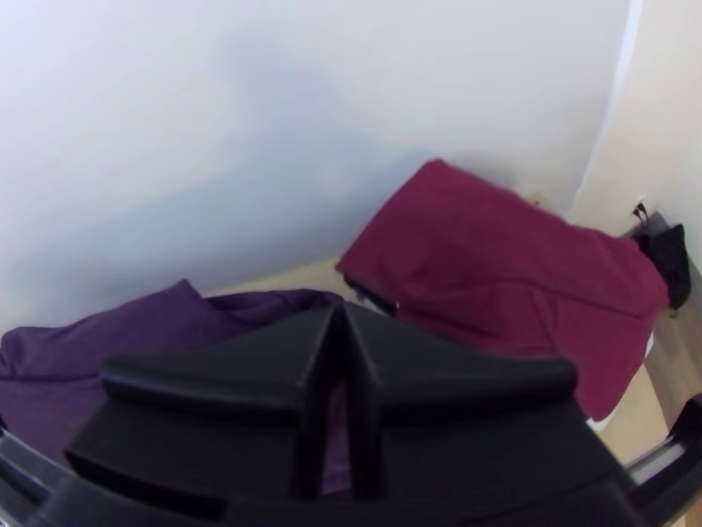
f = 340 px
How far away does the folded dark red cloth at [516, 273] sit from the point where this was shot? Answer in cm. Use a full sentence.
The range from the camera to the folded dark red cloth at [516, 273] is 26.4 cm.
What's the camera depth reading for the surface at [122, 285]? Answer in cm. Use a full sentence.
From the viewpoint of this photo, the surface at [122, 285] is 47.7 cm away.
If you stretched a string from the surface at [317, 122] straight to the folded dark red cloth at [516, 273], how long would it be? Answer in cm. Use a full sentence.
Going straight from the surface at [317, 122] to the folded dark red cloth at [516, 273] covers 26.9 cm.
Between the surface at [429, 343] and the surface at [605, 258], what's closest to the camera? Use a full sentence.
In the depth comparison of the surface at [429, 343] and the surface at [605, 258], the closer one is the surface at [429, 343].
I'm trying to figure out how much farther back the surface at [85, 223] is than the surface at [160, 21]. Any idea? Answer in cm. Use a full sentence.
The distance from the camera to the surface at [85, 223] minus the distance to the surface at [160, 21] comes out to 15.0 cm.
